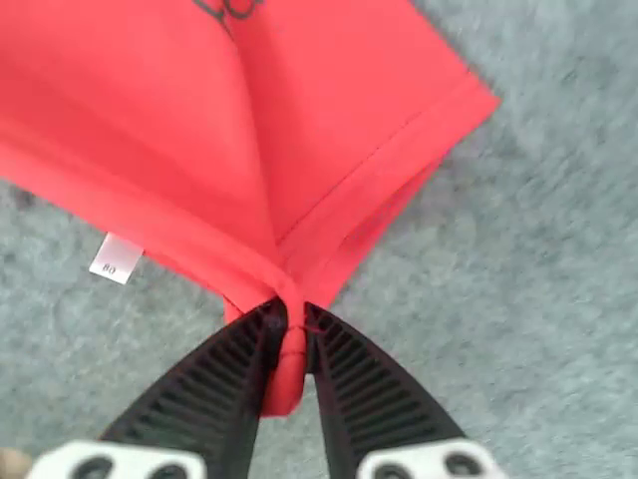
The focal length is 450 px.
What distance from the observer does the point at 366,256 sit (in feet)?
0.654

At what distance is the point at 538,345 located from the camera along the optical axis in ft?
0.728

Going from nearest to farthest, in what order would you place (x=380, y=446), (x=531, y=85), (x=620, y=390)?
(x=380, y=446)
(x=531, y=85)
(x=620, y=390)

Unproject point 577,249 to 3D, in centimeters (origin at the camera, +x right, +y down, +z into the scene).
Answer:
(11.3, 0.5, 20.5)

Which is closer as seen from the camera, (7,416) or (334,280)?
(334,280)

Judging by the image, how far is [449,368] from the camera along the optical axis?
224 mm

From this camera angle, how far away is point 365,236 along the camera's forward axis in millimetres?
177

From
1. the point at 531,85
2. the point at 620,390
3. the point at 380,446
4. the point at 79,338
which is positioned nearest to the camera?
the point at 380,446

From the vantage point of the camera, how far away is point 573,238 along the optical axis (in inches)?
7.98

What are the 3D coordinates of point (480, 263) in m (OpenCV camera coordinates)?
(0.069, 0.011, 0.204)

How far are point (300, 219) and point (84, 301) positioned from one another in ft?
0.348

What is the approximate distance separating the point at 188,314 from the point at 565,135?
0.589 ft

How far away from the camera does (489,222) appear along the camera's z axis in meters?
0.198

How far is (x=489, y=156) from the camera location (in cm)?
18.7

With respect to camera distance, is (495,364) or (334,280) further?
(495,364)

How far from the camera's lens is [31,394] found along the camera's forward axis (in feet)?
0.701

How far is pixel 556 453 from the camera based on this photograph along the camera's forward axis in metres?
0.249

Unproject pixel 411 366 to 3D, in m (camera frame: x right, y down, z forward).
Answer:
(0.041, 0.062, 0.222)

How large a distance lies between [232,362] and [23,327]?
0.152 m

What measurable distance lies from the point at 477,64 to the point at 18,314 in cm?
22.0

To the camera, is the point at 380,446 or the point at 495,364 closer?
the point at 380,446

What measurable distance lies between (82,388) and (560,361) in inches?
9.20

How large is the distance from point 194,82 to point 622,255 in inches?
7.78
